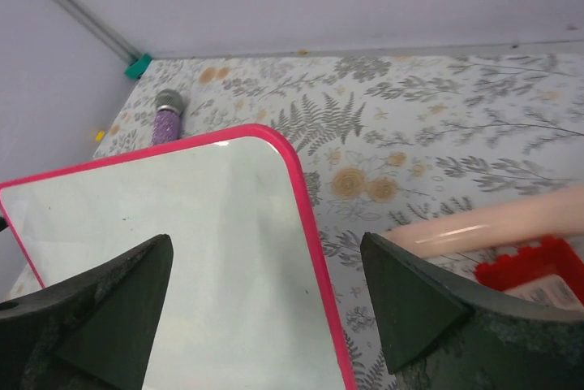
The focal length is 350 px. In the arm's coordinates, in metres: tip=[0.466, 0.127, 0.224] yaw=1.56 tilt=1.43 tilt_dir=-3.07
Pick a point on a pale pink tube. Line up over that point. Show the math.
Pale pink tube: pixel (488, 228)
Spot straight below the gripper: (319, 277)
Gap right in the image ≈ 0.093 m
Gap up in the image ≈ 0.060 m
Image right, in the arm's axes = (cos(yaw), sin(yaw)) = (cos(1.56), sin(1.56)) = (0.011, 1.000)
Image up, in the arm's axes = (-sin(yaw), cos(yaw)) = (-1.000, 0.011)
Move = gap right * image right + gap up * image up = 0.093 * (0.011, 1.000) + 0.060 * (-1.000, 0.011) = (-0.059, 0.094) m
Goal = tip + move = (0.466, 0.127) + (-0.059, 0.094) = (0.407, 0.221) m
Distance to move = sqrt((-0.059)^2 + 0.094^2) = 0.111 m
Lined up before the move (within 0.02 m)? 0.111 >= 0.02, so no
